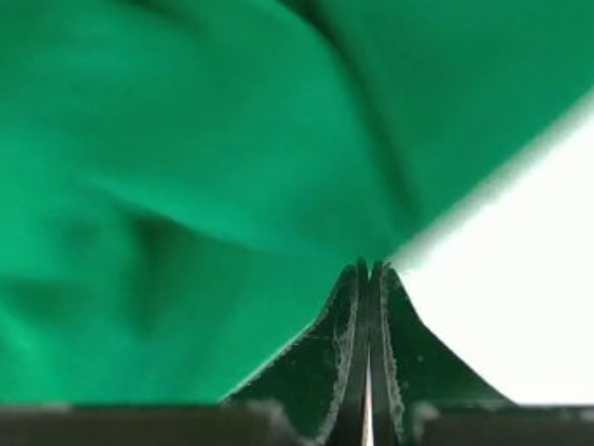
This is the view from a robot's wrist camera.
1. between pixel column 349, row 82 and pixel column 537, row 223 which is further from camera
pixel column 537, row 223
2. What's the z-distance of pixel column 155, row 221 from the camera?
15.5cm
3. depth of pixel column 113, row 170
14.6cm
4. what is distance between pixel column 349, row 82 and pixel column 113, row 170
5.5cm
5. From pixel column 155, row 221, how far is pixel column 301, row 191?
3.3cm
